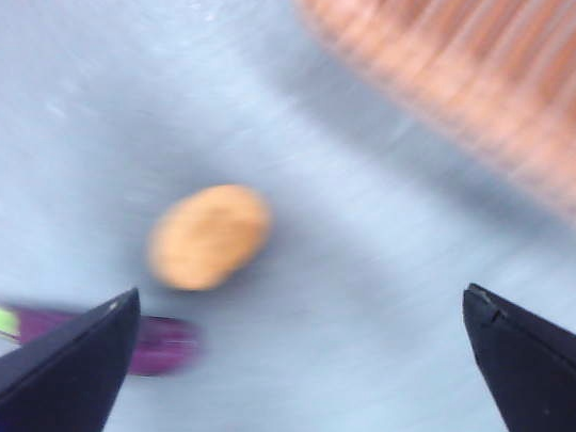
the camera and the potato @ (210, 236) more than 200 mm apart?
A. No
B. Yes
B.
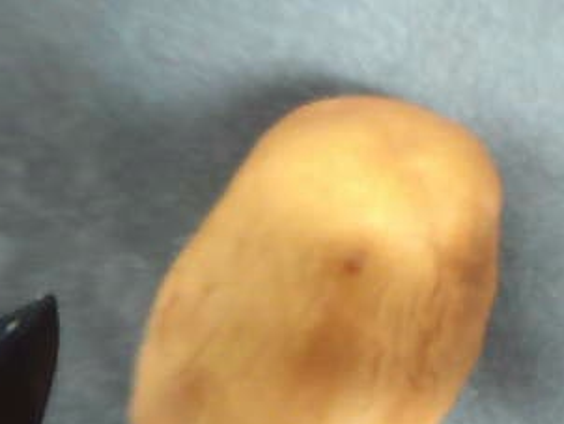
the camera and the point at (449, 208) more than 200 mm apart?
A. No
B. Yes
A.
